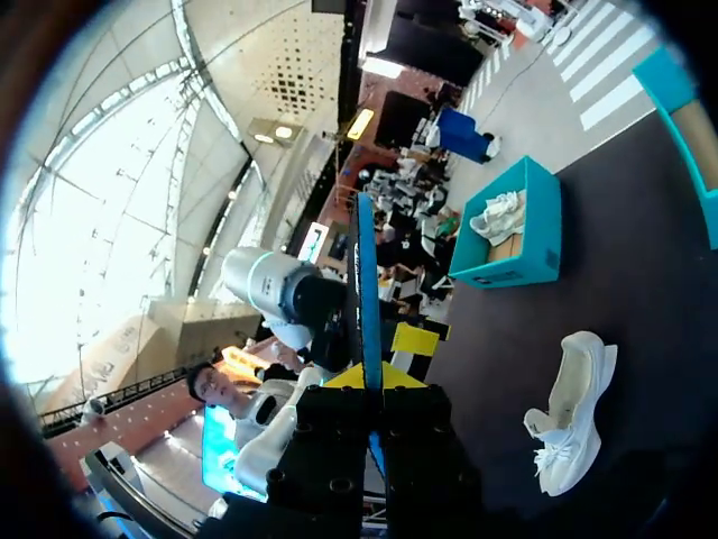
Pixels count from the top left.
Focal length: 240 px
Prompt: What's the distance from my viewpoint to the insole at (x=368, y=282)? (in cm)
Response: Estimated at 9.5 centimeters.

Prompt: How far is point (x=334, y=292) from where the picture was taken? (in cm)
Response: 28.4 centimeters.

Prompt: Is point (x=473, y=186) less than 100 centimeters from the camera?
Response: no

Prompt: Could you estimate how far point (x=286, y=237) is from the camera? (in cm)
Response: 717.9 centimeters.

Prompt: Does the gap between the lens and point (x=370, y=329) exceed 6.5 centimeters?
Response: yes

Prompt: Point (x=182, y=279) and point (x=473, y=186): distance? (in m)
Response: I'd say 6.130 meters.

